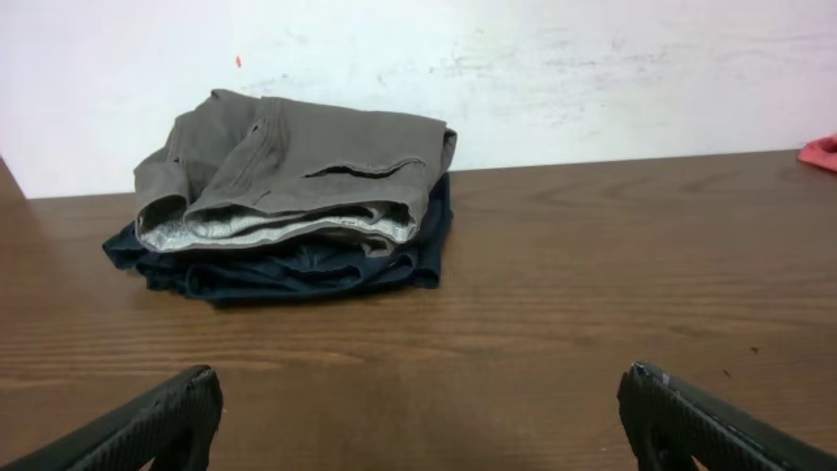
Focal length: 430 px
[request] L/R offset to the grey garment at pixel <275, 169> from the tips? [m]
[reply] left: 0.145 metres
[request] After a 0.5 metres push forward along its pointing axis, is the end effector still shy of the black garment at pixel <309, 267>? Yes or no?
[reply] no
[request] How far to the left or right of where the gripper is pointing is the black garment at pixel <309, 267>? [m]
[reply] left: 0.093 metres
[request] How much approach distance remains between the fingertips and the grey garment at pixel <275, 169>? [m]
[reply] 0.335 metres
